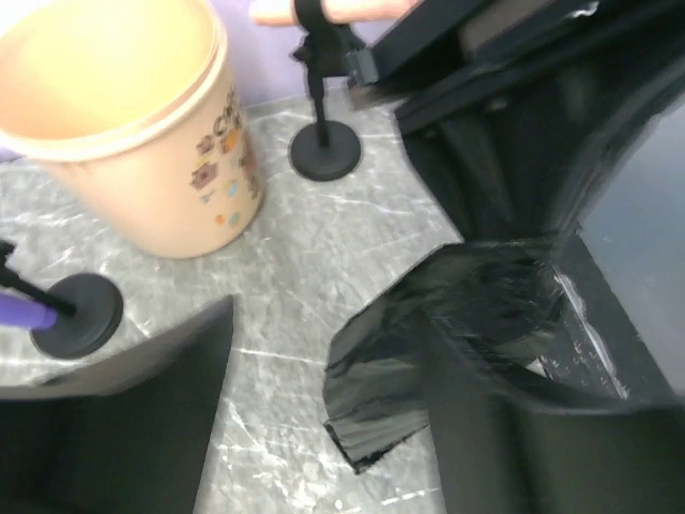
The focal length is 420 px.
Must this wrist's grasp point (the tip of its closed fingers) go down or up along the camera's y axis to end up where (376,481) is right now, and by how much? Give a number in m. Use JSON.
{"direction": "down", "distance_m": 0.210}

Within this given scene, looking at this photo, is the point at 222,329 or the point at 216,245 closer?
the point at 222,329

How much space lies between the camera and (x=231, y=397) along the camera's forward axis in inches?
18.82

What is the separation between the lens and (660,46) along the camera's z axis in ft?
0.27

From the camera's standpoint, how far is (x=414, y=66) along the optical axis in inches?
4.80

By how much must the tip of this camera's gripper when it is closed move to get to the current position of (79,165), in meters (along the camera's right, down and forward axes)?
(-0.222, -0.100, 0.213)

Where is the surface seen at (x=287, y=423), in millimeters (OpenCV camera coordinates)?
(-59, 181, 461)

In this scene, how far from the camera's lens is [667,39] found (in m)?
0.08

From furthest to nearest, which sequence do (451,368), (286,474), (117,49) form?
(117,49)
(286,474)
(451,368)

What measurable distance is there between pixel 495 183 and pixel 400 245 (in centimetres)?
41.8

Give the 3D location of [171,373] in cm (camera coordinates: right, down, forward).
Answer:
(-3.8, 2.5, 9.3)

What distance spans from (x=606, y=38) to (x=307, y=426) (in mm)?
448

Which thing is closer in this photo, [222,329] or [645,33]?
[645,33]

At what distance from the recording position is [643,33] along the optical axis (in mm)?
82

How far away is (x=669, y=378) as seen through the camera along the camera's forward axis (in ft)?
1.48

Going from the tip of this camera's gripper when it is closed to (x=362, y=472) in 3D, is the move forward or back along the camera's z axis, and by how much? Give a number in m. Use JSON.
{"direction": "forward", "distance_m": 0.284}

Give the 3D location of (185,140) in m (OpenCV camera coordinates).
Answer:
(-0.145, -0.111, 0.389)

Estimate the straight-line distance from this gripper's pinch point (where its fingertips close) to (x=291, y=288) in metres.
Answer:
0.39

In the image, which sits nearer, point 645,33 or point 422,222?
point 645,33

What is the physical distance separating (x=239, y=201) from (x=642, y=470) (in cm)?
50.6

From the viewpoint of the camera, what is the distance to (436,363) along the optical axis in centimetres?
11.5

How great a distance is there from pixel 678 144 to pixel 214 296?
0.68 m

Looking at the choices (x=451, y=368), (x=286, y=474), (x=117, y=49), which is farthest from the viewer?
(x=117, y=49)

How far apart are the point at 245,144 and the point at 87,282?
28.2cm

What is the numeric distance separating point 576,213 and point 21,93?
524 mm

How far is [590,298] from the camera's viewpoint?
19.57 inches

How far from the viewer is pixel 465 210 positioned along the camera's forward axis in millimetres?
155
